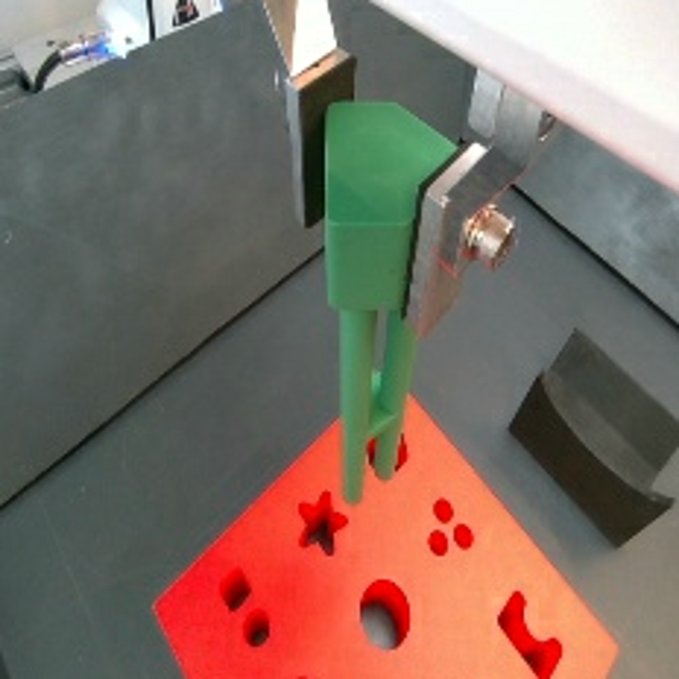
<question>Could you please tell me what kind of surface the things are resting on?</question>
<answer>A flat, dark grey surface</answer>
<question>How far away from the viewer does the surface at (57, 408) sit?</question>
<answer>Approx. 374 mm</answer>
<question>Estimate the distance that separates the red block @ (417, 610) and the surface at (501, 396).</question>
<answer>Approx. 204 mm</answer>
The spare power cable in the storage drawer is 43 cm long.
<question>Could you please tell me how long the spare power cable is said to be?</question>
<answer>43 cm</answer>
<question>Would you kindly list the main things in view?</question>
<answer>Gripper jaws, green pronged piece, red board with holes, dark curved block</answer>
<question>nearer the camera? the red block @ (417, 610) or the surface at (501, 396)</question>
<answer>The red block @ (417, 610)</answer>
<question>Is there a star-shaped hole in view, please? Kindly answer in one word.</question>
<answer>Yes</answer>
